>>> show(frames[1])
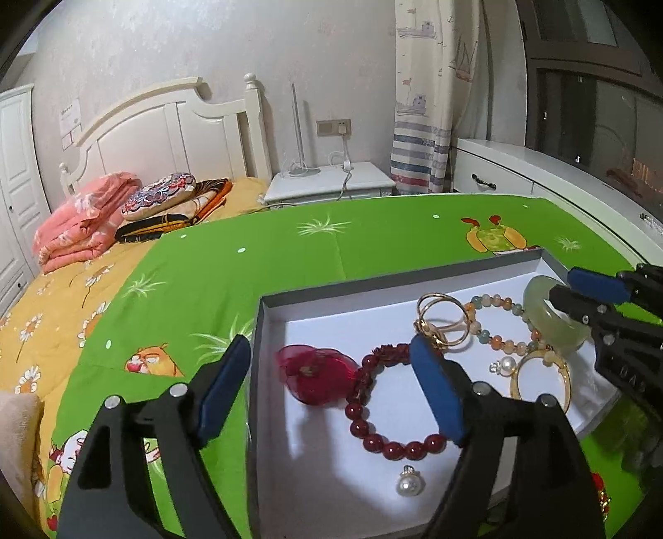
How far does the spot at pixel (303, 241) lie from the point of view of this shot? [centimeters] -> 31.6 cm
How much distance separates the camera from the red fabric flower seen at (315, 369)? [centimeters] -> 14.1 cm
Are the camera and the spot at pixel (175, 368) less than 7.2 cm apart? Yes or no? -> no
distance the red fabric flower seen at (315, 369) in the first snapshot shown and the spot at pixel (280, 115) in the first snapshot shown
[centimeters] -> 128.7 cm
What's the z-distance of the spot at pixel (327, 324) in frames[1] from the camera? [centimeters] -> 19.8 cm
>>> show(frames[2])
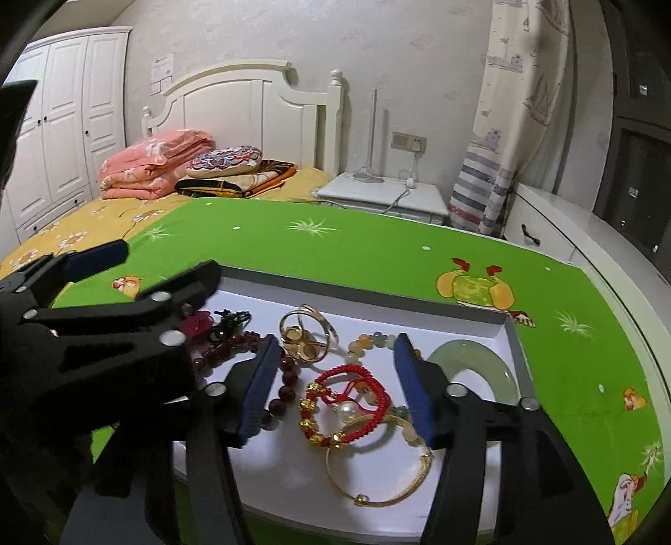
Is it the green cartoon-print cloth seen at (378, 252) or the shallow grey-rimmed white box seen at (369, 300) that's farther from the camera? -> the green cartoon-print cloth
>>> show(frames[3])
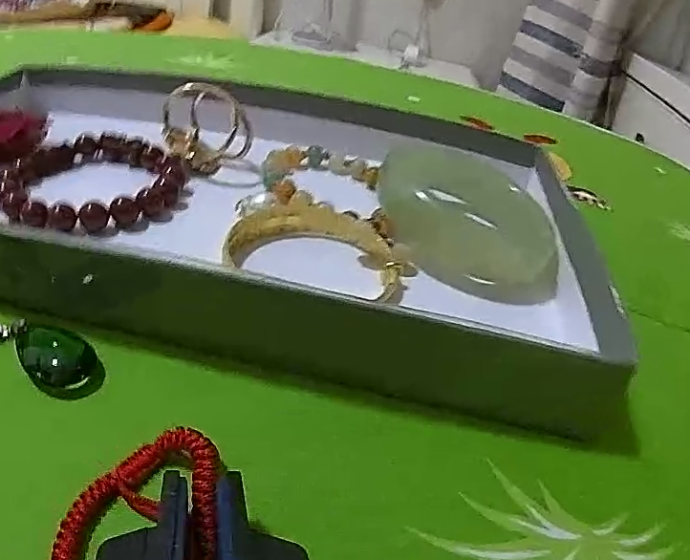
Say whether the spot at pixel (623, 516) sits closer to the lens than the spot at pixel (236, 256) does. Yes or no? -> yes
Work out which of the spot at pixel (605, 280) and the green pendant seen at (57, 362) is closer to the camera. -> the green pendant seen at (57, 362)
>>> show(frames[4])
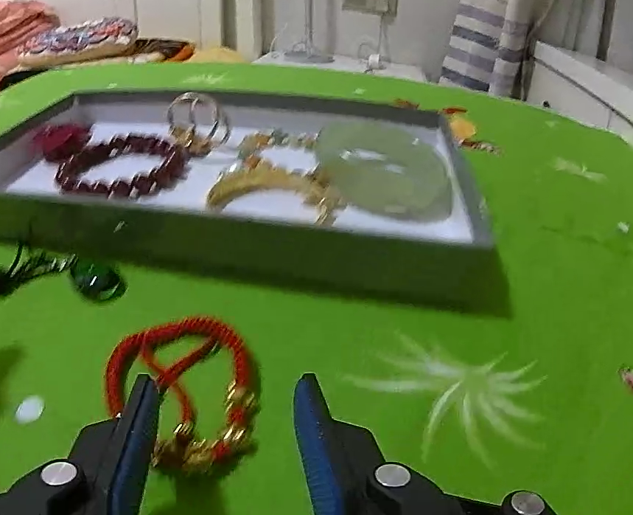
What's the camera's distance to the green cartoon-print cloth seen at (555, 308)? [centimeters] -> 19.4 cm
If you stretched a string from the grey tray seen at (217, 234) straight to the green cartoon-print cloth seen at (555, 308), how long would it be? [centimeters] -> 15.8 cm
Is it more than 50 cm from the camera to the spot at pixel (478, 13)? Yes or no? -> yes
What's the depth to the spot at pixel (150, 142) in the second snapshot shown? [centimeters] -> 98.4 cm
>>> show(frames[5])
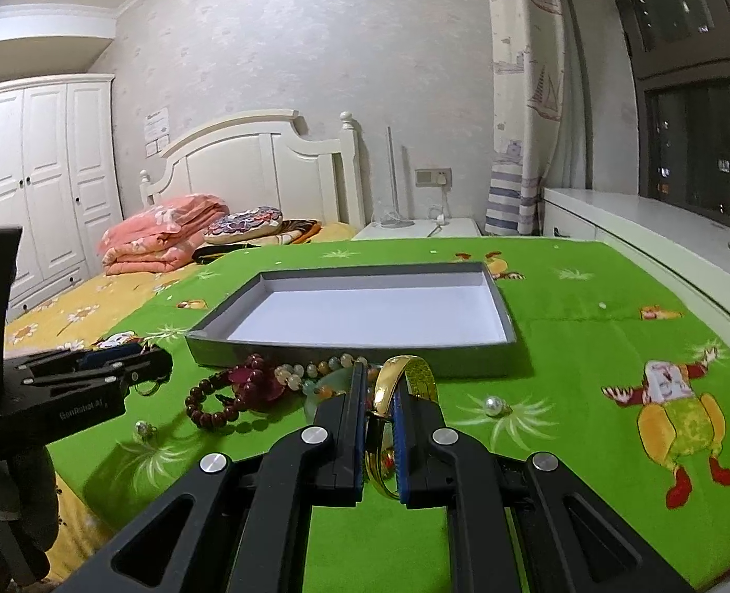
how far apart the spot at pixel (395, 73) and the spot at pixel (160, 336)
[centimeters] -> 147.3 cm
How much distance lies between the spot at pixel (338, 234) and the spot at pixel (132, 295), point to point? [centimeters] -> 93.3 cm
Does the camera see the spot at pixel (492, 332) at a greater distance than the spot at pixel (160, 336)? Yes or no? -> no
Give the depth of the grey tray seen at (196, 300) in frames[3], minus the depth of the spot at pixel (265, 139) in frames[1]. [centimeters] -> -98.7 cm
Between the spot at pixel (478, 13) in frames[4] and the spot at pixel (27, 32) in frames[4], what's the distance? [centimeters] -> 143.1 cm
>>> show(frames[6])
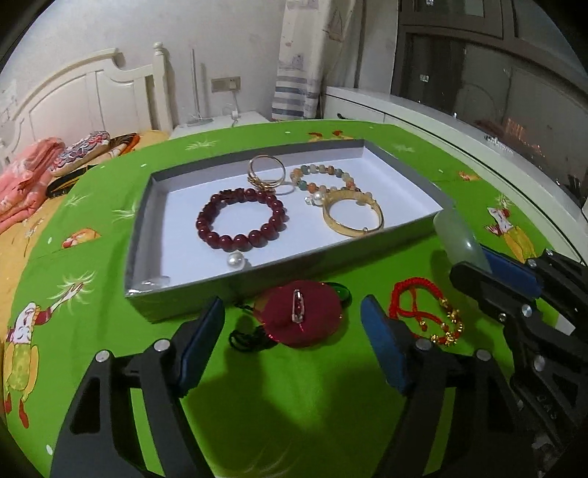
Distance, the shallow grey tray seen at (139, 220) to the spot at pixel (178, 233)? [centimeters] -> 3.9 cm
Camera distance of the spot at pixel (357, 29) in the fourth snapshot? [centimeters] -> 133.6 cm
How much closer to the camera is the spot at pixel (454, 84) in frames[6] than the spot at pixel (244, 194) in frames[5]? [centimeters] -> 102.6 cm
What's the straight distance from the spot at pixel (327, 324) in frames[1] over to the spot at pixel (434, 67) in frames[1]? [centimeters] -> 103.2 cm
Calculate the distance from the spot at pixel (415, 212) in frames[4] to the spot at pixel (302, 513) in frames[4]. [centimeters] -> 16.5 cm
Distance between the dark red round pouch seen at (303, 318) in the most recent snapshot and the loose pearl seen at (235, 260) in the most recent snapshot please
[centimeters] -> 6.5 cm
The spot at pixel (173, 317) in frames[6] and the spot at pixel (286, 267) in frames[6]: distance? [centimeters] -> 8.4 cm
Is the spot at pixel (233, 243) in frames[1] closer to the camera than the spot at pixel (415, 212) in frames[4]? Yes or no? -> no
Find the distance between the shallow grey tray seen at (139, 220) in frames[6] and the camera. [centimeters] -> 16.0 cm
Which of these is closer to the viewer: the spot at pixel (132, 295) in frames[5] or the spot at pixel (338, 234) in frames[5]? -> the spot at pixel (132, 295) in frames[5]
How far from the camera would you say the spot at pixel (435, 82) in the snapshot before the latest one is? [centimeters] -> 122.6 cm
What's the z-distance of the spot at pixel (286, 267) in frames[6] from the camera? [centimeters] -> 13.4 cm
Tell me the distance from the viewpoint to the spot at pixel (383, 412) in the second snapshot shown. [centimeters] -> 13.3 cm
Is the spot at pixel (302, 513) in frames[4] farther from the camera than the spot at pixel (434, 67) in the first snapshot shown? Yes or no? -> no
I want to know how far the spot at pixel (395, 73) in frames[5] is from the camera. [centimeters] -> 124.9 cm
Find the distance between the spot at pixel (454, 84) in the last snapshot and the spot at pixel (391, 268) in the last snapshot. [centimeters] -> 104.9 cm
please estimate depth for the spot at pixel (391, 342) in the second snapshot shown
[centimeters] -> 19.2 cm
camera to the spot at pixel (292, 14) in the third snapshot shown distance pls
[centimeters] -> 138.2 cm
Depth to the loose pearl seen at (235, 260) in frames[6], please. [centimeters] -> 15.3 cm
